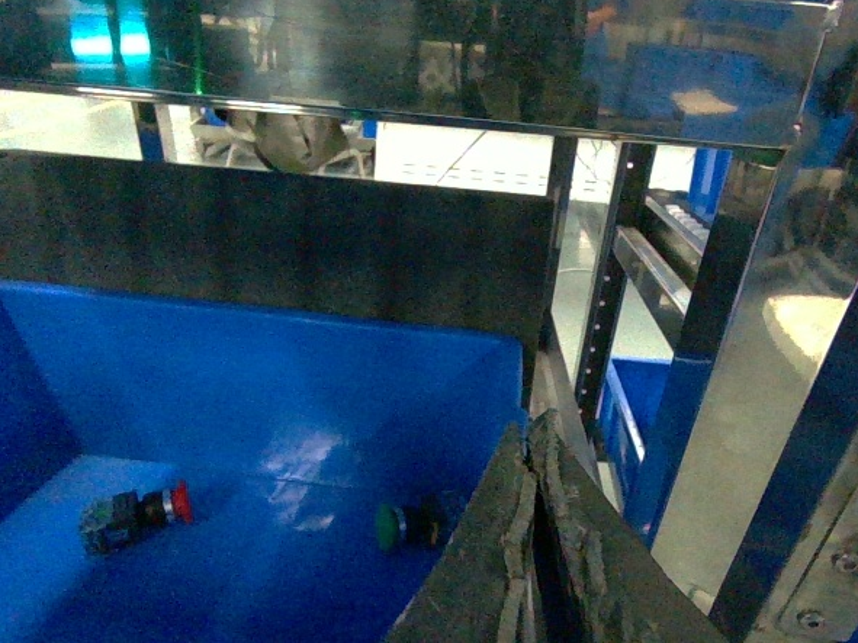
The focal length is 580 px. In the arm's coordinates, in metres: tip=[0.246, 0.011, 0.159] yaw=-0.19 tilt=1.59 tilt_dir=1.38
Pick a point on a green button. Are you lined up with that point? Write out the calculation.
Green button: at (404, 526)
Going straight down, the gripper lands at: (527, 437)
Offset right in the picture ~ -0.054 m
Offset up in the picture ~ 0.242 m, after correcting for the viewing angle (in raw pixels, the point is below the landing spot)
Picture right, in the arm's axes = (cos(yaw), sin(yaw)) = (cos(-0.19), sin(-0.19)) = (0.982, -0.189)
Picture up, in the arm's axes = (-sin(yaw), cos(yaw)) = (0.189, 0.982)
Move = offset right * picture right + offset up * picture up = -0.054 * (0.982, -0.189) + 0.242 * (0.189, 0.982) = (-0.007, 0.248) m
Target = tip + move = (0.246, 0.011) + (-0.007, 0.248) = (0.239, 0.259) m
Distance to move = sqrt((-0.007)**2 + 0.248**2) = 0.248 m
Lined up (within 0.02 m)? 0.248 >= 0.02, so no
